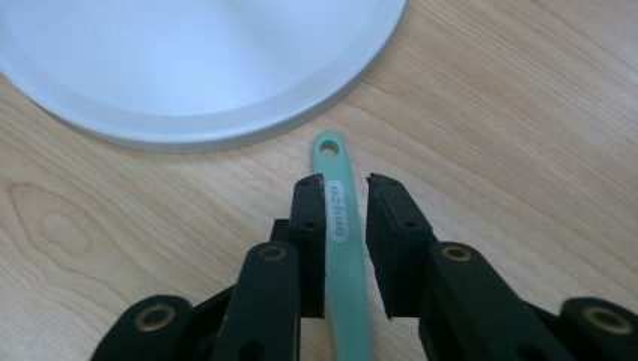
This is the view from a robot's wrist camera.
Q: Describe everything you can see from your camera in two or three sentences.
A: My two black gripper fingers reach in from the bottom of the view, on either side of a slim mint-green handle with a hole in its end and a pale label on it. Above it, a pale, smooth object with a curved rim is partly in view. Both rest on a light surface with a wood-grain pattern.
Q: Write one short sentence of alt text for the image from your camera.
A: A black robot gripper is positioned over a mint-green handle on a light wood-grain surface, near a pale, curved-edged object.
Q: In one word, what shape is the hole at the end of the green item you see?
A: Round
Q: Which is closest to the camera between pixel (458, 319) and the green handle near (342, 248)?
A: pixel (458, 319)
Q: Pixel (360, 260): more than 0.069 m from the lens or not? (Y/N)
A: Y
